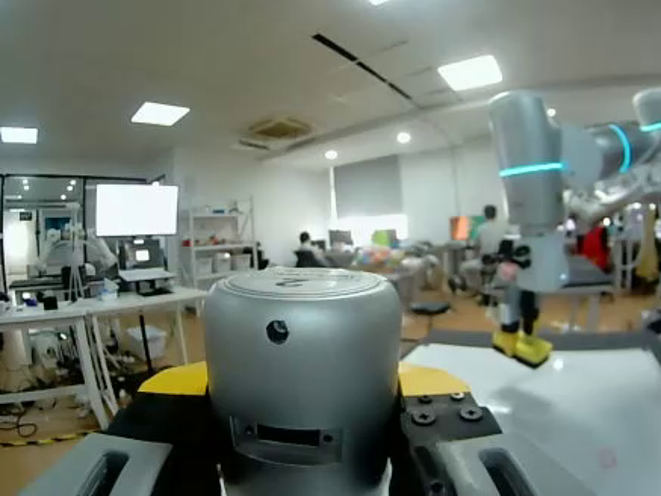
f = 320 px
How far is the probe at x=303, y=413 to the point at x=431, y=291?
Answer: 4.30 m
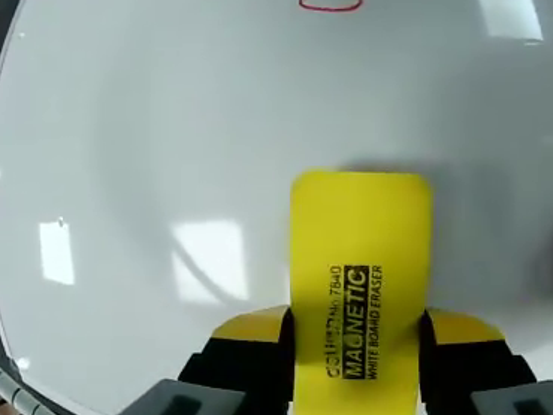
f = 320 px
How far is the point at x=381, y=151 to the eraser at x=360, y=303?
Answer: 0.07 m
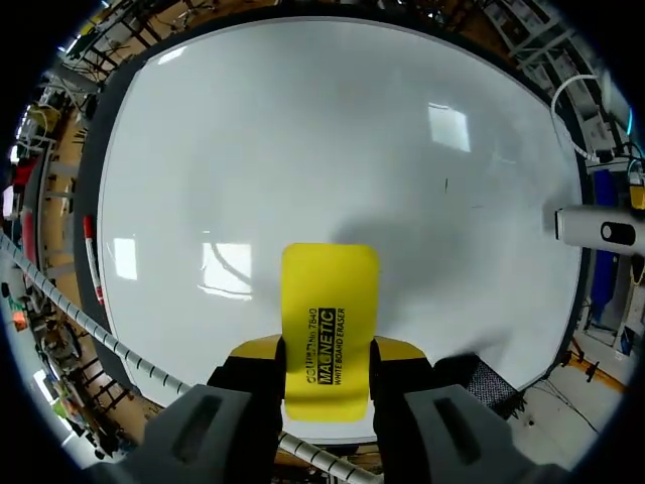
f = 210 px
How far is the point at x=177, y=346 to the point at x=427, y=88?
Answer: 0.42 m
